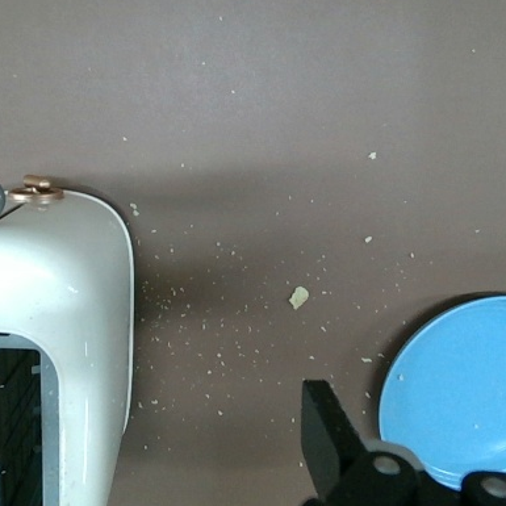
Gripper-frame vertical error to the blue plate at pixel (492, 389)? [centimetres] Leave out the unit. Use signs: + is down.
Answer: 12.9
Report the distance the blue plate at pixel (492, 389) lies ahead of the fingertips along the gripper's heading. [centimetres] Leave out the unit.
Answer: 26.7
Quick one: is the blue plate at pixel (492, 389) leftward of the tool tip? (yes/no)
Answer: No
